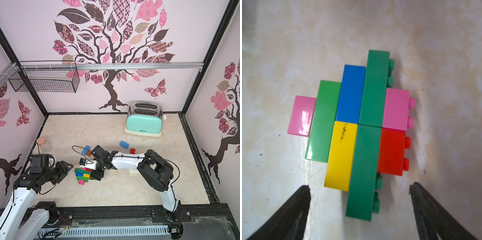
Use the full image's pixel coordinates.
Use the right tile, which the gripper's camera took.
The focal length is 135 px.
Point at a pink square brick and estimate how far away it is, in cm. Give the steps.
Location: (302, 116)
Opposite edges: (291, 113), (312, 118)
Span in pixels = sqrt((312 - 291)^2 + (118 - 113)^2) = 22 px
Real span: about 1.8 cm
Distance = focal length * real span / span in pixels = 135 * 1.8 / 22 = 11.0 cm
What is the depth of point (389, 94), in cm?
11.0
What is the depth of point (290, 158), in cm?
13.8
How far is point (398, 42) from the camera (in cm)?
15.4
